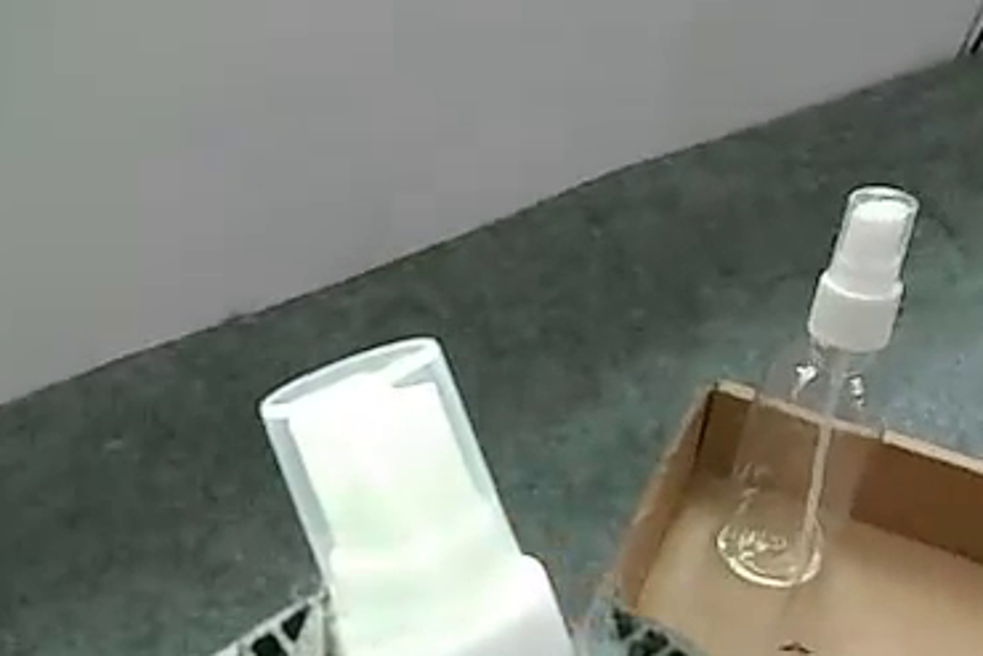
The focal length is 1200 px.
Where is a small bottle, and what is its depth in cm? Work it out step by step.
Position in the image: (811, 431)
Edge pixels: (774, 365), (870, 404)
Span in the image = sqrt((870 - 774)**2 + (404 - 365)**2) = 104 px
Actual span ~ 3.0 cm
Depth = focal length * actual span / span in the image = 1200 * 3.0 / 104 = 34.6 cm
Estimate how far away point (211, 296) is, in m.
0.485
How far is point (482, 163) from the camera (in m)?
0.510
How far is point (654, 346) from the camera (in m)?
0.489
